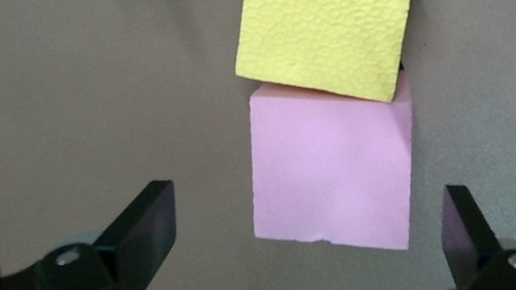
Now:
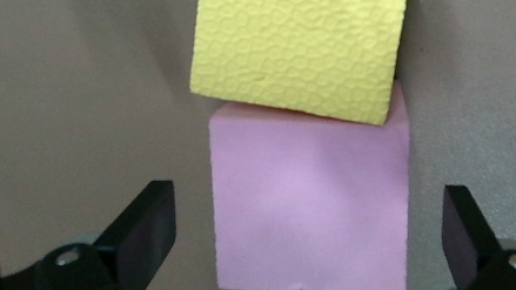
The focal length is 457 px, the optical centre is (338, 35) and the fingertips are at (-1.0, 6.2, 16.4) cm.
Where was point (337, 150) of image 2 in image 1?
[353, 123]
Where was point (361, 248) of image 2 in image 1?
[372, 204]
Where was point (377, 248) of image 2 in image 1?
[386, 205]
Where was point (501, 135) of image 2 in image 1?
[493, 119]
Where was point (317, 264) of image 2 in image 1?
[336, 218]
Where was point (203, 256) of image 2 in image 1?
[243, 210]
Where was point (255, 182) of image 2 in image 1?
[286, 148]
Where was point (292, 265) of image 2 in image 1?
[315, 219]
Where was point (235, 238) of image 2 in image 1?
[269, 195]
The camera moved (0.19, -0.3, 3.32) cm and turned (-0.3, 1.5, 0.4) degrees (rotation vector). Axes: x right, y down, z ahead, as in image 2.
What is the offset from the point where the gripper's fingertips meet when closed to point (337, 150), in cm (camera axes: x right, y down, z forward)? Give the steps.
Same point in image 1: (353, 123)
Lens distortion: small
Without the rotation = (353, 123) rotated by (0.3, -1.5, -0.4) degrees = (342, 120)
Disparity in y = 120 − 150 = -30 px
Pixels from centre = 120 − 35 = 85 px
Depth = (focal length × move down − pixels from centre × move ahead) / disparity = (457 × (-0.3) − 85 × 3.32) / (-30) = (-137.1 − 282.2) / (-30) = -419.3 / (-30) = 14.0 cm
Right of the camera = (x − centre x) × depth / focal length = (337 − 338) × 14.0 / 457 = 0.0 cm
Down from the camera = (y − centre y) × depth / focal length = (150 − 35) × 14.0 / 457 = 3.5 cm
From the fingertips = (right, down, depth) − fingertips = (0.0, 3.5, 14.0) − (-1.0, 6.2, 16.4) = (1.0, -2.7, -2.4) cm
If I closed now, would that point be between the fingertips? no
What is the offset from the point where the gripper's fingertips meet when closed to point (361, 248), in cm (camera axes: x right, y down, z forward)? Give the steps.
Same point in image 1: (372, 204)
Lens distortion: small
Without the rotation = (372, 204) rotated by (0.3, -1.5, -0.4) degrees = (361, 201)
Disparity in y = 201 − 248 = -47 px
Pixels from centre = 201 − 35 = 166 px
Depth = (focal length × move down − pixels from centre × move ahead) / disparity = (457 × (-0.3) − 166 × 3.32) / (-47) = (-137.1 − 551.12) / (-47) = -688.22 / (-47) = 14.6 cm
Right of the camera = (x − centre x) × depth / focal length = (361 − 338) × 14.6 / 457 = 0.7 cm
Down from the camera = (y − centre y) × depth / focal length = (248 − 35) × 14.6 / 457 = 6.8 cm
From the fingertips = (right, down, depth) − fingertips = (0.7, 6.8, 14.6) − (-1.0, 6.2, 16.4) = (1.7, 0.6, -1.8) cm
If I closed now, would that point be between the fingertips? yes
